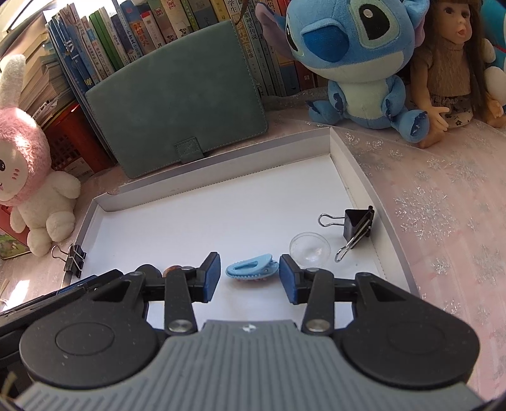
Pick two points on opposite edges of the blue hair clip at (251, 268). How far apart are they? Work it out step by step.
Real size ≈ 1.6 cm
Edges: (249, 259), (255, 280)
Size in the image = √((255 − 249)² + (280 − 259)²) = 22 px
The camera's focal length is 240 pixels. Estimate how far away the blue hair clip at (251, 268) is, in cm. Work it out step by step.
Distance from the camera = focal length × real size ÷ size in the image = 240 × 1.6 ÷ 22 = 17.5 cm
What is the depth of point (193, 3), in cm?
24.0
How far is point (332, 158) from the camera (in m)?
0.23
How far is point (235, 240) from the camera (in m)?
0.20
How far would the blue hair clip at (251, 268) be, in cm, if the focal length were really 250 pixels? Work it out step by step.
Distance from the camera = focal length × real size ÷ size in the image = 250 × 1.6 ÷ 22 = 18.2 cm
